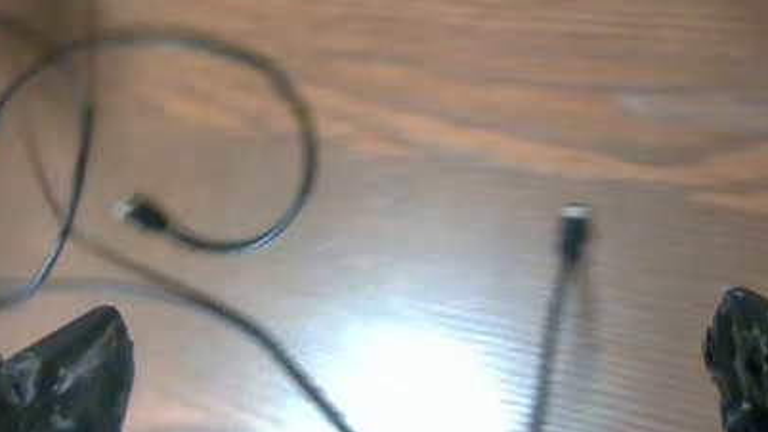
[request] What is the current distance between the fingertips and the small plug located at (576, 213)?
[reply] It's 0.245 m.
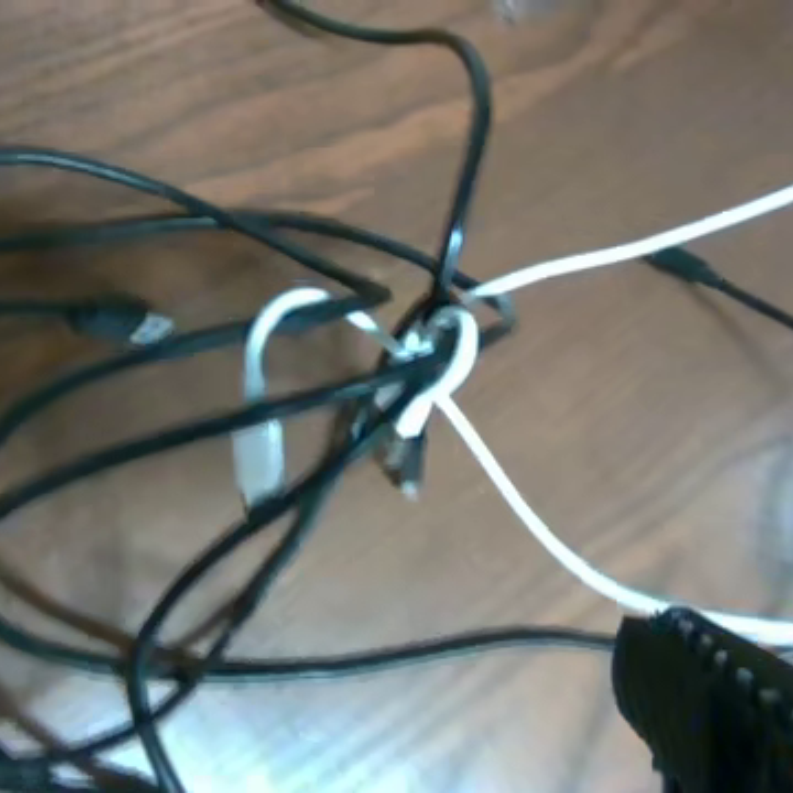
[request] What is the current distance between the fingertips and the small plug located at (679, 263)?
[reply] It's 0.285 m.
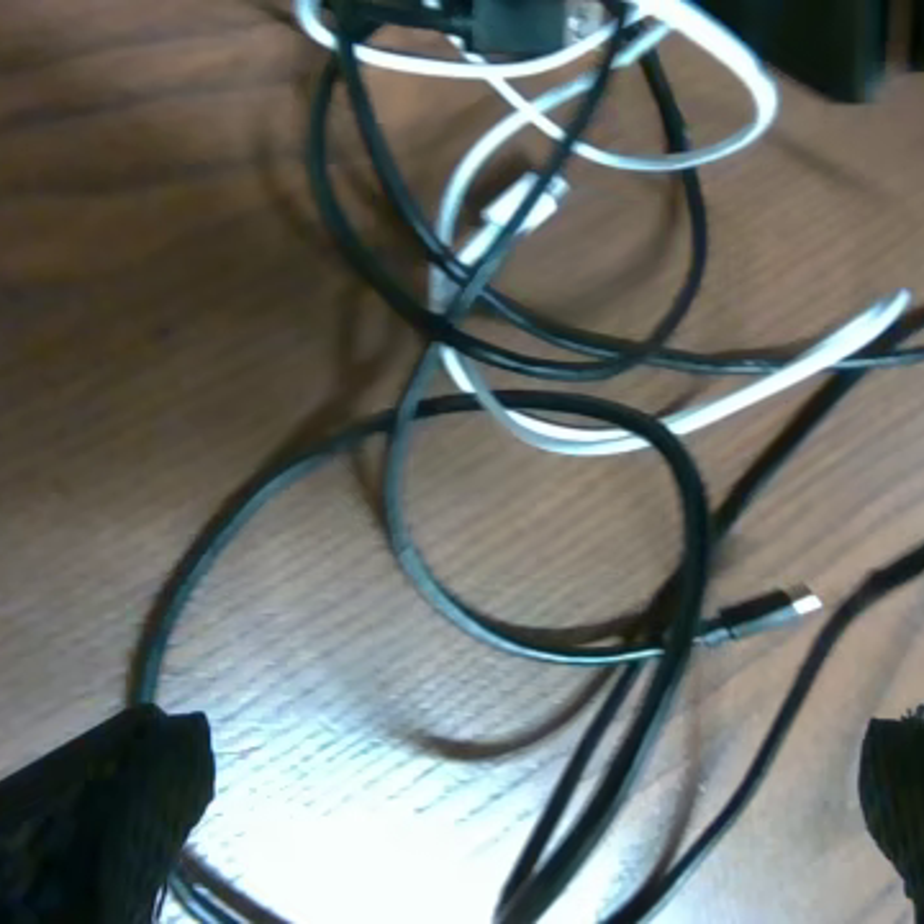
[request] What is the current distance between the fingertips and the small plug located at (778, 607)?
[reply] It's 0.165 m.
